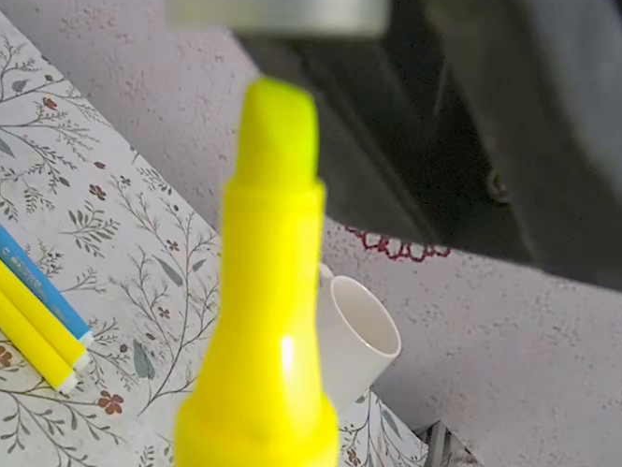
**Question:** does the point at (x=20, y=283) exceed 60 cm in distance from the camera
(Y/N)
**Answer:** N.

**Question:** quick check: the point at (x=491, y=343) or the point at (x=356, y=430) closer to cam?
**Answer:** The point at (x=356, y=430).

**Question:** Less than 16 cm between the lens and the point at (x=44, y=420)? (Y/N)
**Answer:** N.

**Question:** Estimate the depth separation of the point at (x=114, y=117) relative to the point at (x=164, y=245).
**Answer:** ~16.8 cm.

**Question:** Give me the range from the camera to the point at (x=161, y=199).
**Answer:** ~57.8 cm.

